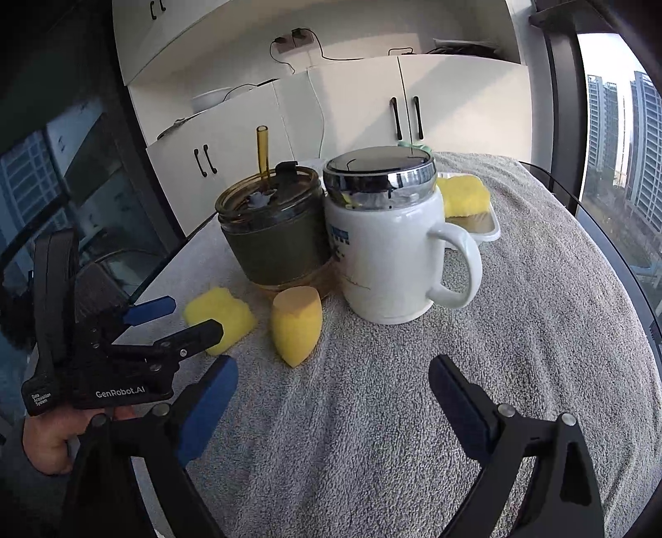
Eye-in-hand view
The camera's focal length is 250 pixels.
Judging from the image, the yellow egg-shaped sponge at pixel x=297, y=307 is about 2.3 in long.
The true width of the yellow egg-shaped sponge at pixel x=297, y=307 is 1.4 in.
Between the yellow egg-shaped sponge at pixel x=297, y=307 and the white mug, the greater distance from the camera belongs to the yellow egg-shaped sponge.
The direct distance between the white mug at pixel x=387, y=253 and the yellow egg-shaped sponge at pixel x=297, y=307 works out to 2.8 in.
